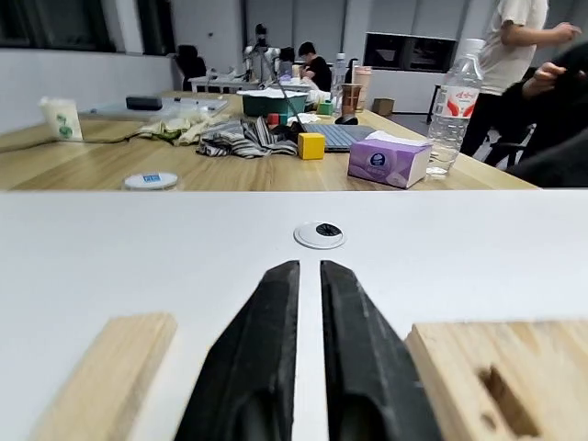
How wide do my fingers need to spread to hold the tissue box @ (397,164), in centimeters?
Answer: around 6.8 centimeters
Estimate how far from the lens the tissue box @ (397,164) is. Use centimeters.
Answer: around 46.0 centimeters
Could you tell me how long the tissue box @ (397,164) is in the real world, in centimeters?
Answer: around 13.6 centimeters
